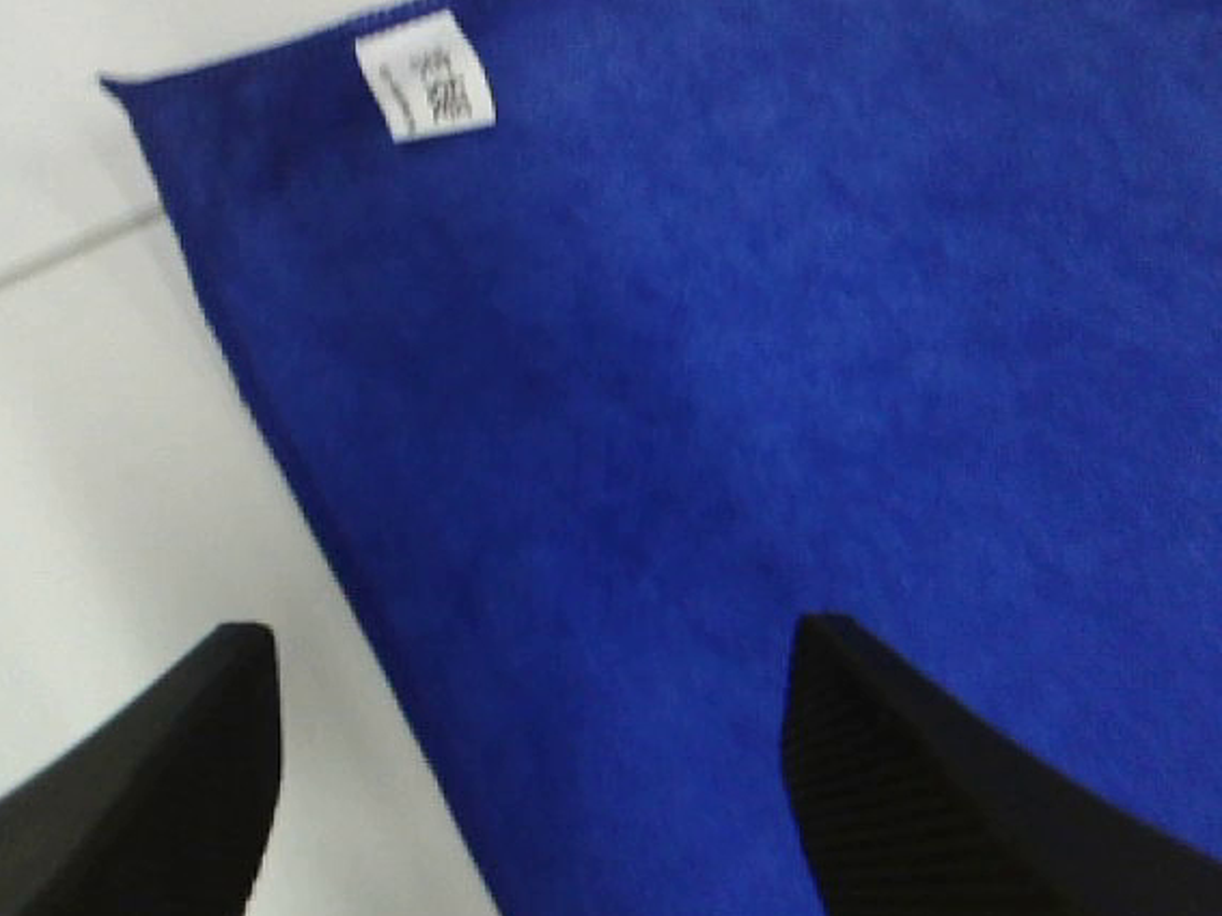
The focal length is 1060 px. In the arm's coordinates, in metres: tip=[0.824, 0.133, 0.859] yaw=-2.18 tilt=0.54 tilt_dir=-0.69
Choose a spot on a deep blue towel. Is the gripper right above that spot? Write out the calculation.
Deep blue towel: pixel (807, 300)
Spot straight below the gripper: (486, 645)
Error right in the picture ≈ 0.082 m
Error up in the picture ≈ 0.087 m
Picture right, in the arm's axes = (cos(yaw), sin(yaw)) = (cos(-2.18), sin(-2.18)) = (-0.572, -0.820)
Picture up, in the arm's axes = (-sin(yaw), cos(yaw)) = (0.820, -0.572)
Move = error right × picture right + error up × picture up = 0.082 × (-0.572, -0.820) + 0.087 × (0.820, -0.572) = (0.024, -0.117) m
New position = tip + move = (0.824, 0.133) + (0.024, -0.117) = (0.848, 0.016) m
Length of the move = √(0.024² + (-0.117)²) = 0.119 m
Lined up (within 0.02 m)? 0.119 ≥ 0.02, so no
